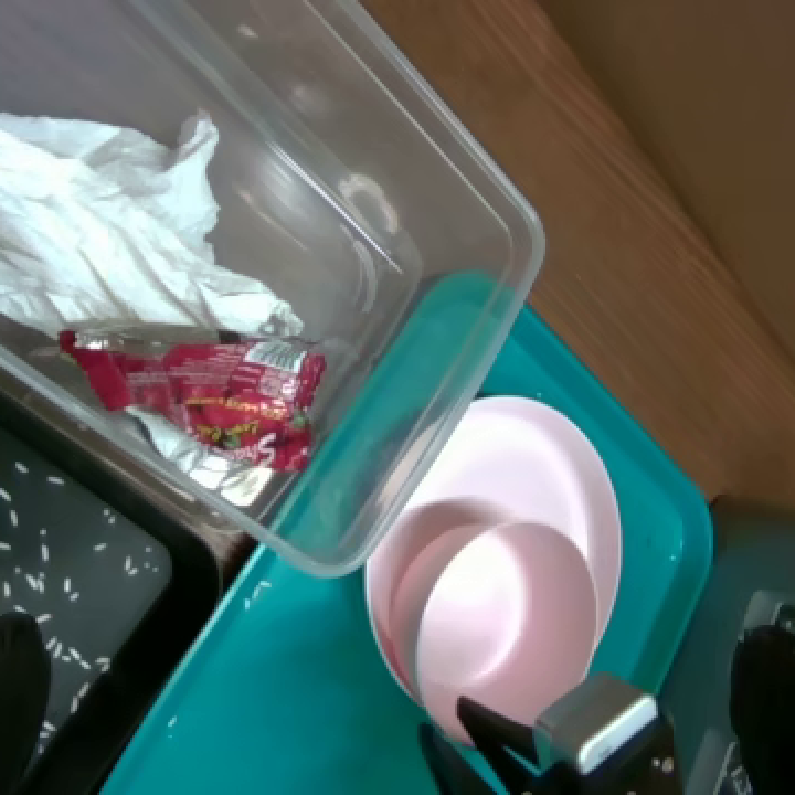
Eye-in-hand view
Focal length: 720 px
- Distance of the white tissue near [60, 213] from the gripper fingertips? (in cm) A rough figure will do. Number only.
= 24
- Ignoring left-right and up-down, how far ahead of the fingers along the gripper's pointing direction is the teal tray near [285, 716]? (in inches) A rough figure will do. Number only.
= 7
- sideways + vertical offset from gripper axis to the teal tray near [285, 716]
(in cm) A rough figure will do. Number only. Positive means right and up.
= (-5, -23)
